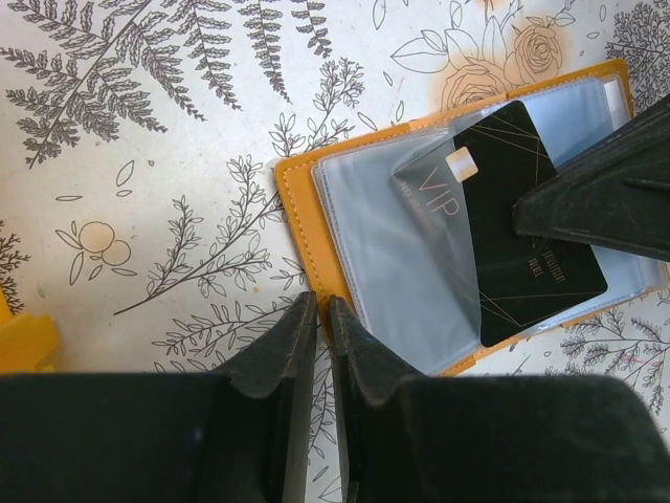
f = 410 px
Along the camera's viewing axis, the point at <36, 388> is 33 millimeters out.
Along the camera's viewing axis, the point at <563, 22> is 183 millimeters out.
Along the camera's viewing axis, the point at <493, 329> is 164 millimeters out.
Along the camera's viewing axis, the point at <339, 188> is 148 millimeters out.
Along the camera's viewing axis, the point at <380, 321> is 156 millimeters out.
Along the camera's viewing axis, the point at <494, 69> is 172 millimeters out.
